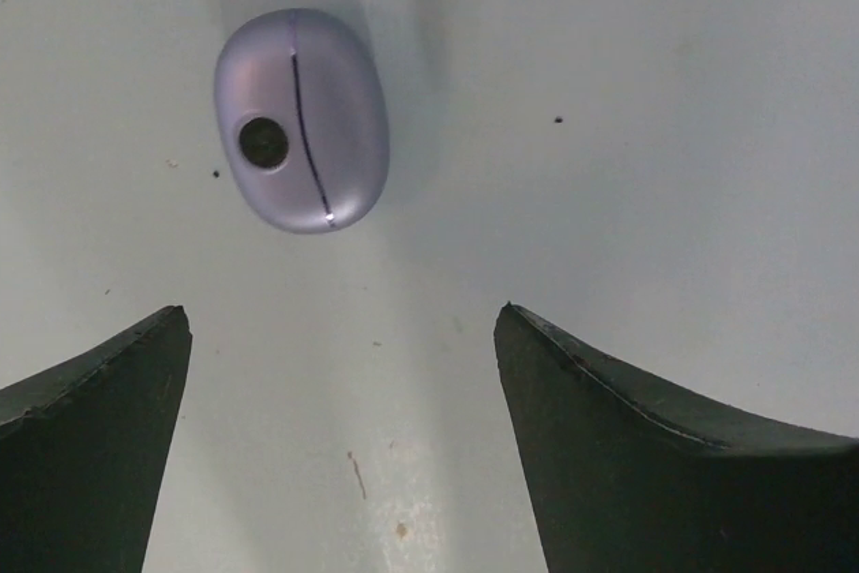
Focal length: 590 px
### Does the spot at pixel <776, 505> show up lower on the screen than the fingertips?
Yes

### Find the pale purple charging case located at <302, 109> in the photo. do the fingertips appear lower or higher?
Lower

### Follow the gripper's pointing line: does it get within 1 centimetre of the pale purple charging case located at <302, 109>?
No

